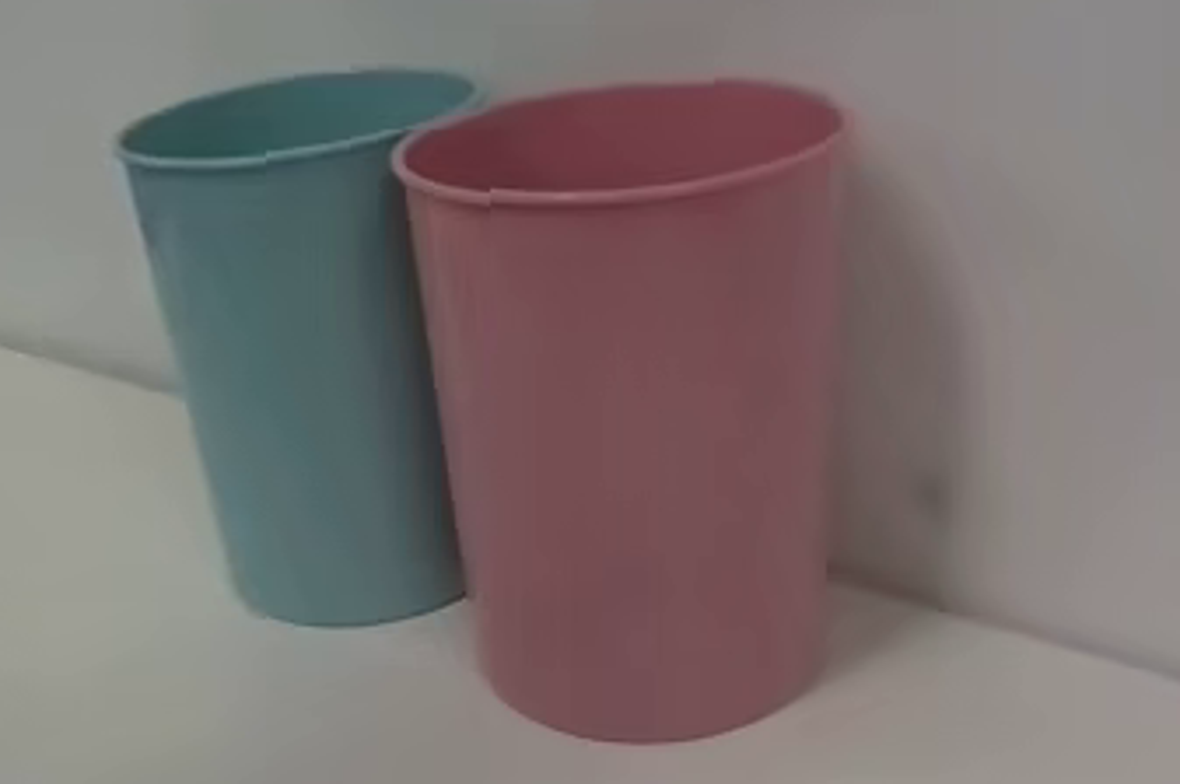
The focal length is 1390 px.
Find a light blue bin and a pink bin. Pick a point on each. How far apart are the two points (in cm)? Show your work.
Light blue bin: pixel (313, 372), depth ≈ 58.1 cm
Pink bin: pixel (635, 421), depth ≈ 47.6 cm
Offset across the image ≈ 12.4 cm
Depth offset = 58.1 − 47.6 = 10.5 cm
Total distance = √(offset across the image² + depth offset²) = √(12.4² + 10.5²) = 16.2 cm
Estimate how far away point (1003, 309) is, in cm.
52.7
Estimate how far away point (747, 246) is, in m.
0.447
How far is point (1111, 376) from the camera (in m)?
0.510
